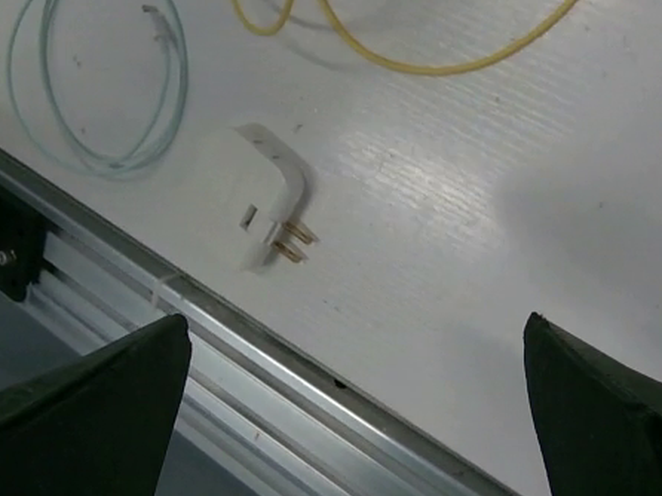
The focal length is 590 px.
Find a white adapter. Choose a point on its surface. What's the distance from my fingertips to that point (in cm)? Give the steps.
Where the fingertips would meet: at (353, 331), depth ≈ 14.9 cm
White adapter: at (254, 183), depth ≈ 28.8 cm
Ahead = object depth − fingertip depth = 28.8 − 14.9 = 13.9 cm
Right of the fingertips ≈ -5.4 cm
Down from the fingertips ≈ -5.6 cm
Distance = √(ahead² + right² + down²) = √(13.9² + (-5.4)² + (-5.6)²) = 15.9 cm
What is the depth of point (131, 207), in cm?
35.3
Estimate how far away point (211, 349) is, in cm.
34.3
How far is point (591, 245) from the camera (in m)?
0.234
